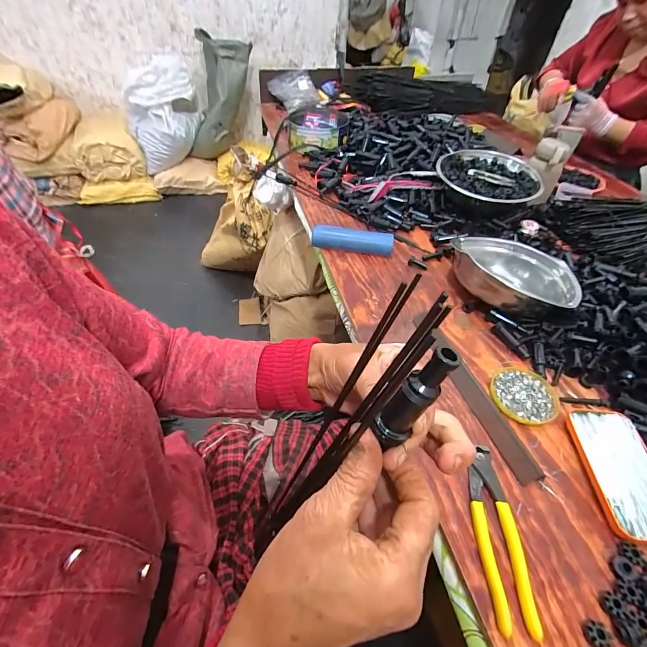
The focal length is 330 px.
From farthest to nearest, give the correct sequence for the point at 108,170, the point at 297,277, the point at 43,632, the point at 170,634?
1. the point at 108,170
2. the point at 297,277
3. the point at 170,634
4. the point at 43,632

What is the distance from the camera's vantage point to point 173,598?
1.030ft

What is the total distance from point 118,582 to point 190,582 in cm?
16.8

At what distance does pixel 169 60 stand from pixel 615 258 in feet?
8.822

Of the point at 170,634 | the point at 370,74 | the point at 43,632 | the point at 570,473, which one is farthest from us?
the point at 370,74

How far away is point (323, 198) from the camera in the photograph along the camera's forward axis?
0.814 m

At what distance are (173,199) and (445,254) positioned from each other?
7.309 ft

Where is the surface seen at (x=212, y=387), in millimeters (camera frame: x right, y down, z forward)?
(-114, 66, 340)

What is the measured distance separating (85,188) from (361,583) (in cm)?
270.8

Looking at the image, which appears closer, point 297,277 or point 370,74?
point 297,277

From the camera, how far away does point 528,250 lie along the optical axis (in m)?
0.605

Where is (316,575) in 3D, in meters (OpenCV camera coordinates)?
(-0.004, 0.124, 0.164)

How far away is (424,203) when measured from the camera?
2.507 feet

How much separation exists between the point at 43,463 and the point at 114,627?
0.115 metres

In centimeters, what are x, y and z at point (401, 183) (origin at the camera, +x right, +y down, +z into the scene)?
(18.9, -33.9, 80.0)

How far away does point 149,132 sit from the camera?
2.084m

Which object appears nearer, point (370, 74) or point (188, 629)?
point (188, 629)

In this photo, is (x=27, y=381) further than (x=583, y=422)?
No

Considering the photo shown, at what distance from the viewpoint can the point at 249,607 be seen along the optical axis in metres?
0.167

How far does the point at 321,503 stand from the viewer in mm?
183

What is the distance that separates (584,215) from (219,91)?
7.463 feet

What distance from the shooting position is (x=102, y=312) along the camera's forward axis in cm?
26.2

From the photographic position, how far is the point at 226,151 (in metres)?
2.343
